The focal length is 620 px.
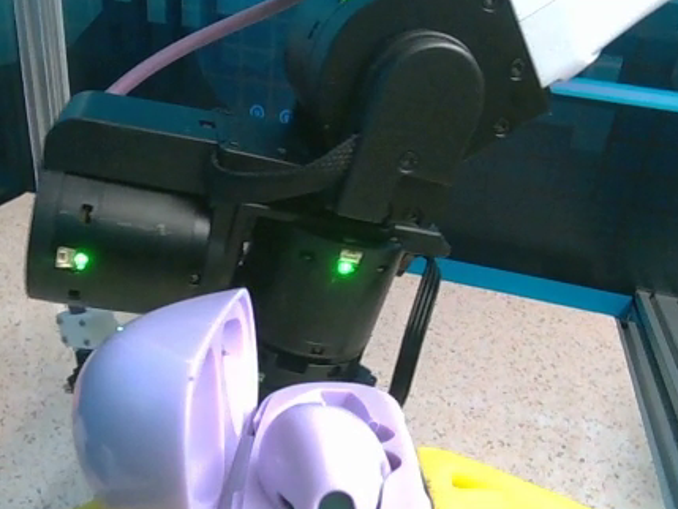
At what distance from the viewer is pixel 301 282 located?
0.207 m

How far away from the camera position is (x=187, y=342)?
63 millimetres

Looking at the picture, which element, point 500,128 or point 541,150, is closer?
point 500,128

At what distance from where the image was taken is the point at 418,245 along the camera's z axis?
0.214 metres

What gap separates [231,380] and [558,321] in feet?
1.923

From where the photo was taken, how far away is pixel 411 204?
0.605 feet

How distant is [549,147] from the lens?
2.141 feet

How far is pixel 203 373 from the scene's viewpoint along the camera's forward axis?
61mm

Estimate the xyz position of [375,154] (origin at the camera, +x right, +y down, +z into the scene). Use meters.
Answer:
(0.010, -0.028, 0.171)

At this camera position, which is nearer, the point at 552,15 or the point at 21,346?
the point at 552,15

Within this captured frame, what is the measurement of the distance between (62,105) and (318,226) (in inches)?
26.71

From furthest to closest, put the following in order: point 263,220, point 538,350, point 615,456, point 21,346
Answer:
point 538,350 > point 21,346 > point 615,456 > point 263,220

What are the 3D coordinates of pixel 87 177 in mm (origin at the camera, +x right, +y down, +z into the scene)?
(-76, -23, 184)

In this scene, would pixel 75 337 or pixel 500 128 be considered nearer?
pixel 500 128

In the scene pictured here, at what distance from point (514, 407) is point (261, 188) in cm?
37.3

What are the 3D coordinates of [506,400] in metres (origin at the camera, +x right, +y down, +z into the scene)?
(0.134, 0.117, 0.494)

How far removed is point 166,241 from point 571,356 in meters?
0.466

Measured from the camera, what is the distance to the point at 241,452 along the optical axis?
70mm

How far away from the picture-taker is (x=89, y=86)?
754 millimetres

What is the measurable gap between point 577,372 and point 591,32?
0.413 metres

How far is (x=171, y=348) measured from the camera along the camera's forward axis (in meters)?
0.062

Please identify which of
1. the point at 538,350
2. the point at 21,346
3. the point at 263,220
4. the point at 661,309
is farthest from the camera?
the point at 661,309

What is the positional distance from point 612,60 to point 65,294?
58.2cm
